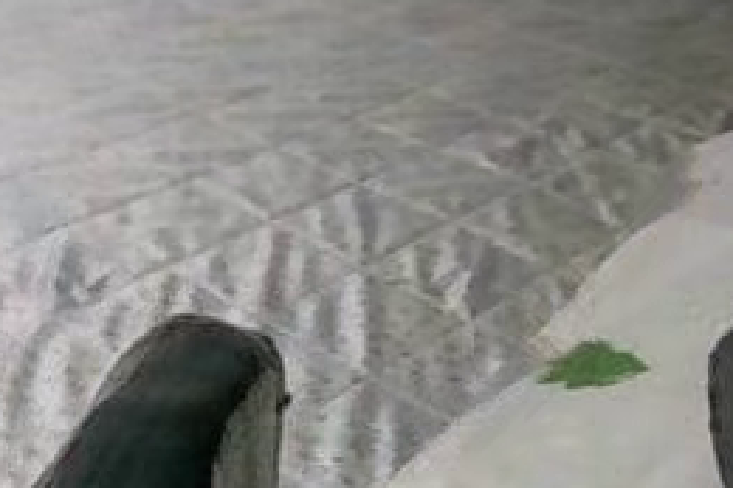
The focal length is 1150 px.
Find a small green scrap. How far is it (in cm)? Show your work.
Location: (593, 362)
Edge pixels: (546, 374), (635, 356)
Size in the image = √((635 − 546)² + (374 − 356)²) = 91 px
True size ≈ 4.1 cm
Depth = focal length × true size / size in the image = 1150 × 4.1 / 91 = 51.8 cm
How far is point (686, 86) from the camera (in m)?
1.13
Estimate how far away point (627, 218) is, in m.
0.91
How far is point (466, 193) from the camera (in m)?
0.93
